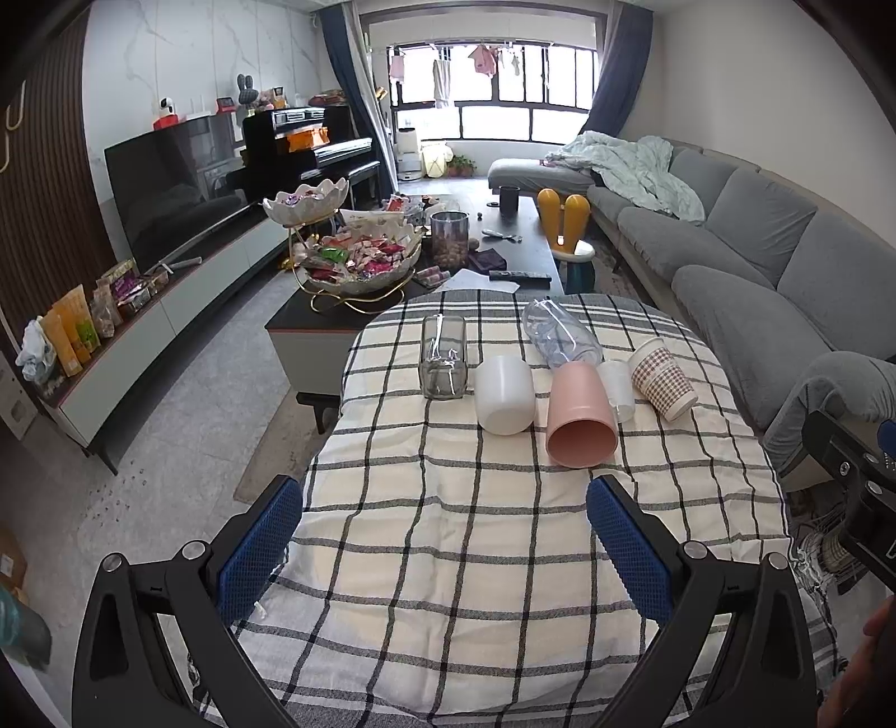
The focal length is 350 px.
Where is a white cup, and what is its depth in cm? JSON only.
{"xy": [505, 390], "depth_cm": 35.0}
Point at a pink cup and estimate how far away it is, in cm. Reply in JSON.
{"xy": [583, 438], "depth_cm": 33.8}
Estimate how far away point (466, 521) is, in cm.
30.2
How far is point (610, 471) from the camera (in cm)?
32.7
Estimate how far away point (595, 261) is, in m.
1.843
